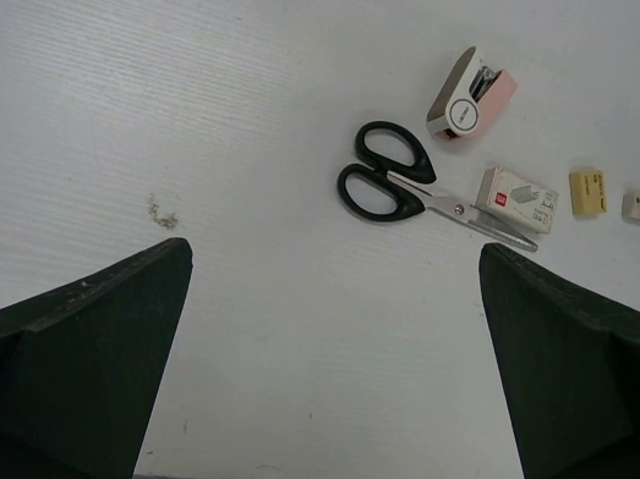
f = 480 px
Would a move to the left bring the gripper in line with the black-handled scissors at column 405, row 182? No
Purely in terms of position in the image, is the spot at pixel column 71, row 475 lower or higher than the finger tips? Lower
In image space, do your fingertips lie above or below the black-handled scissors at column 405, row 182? Below
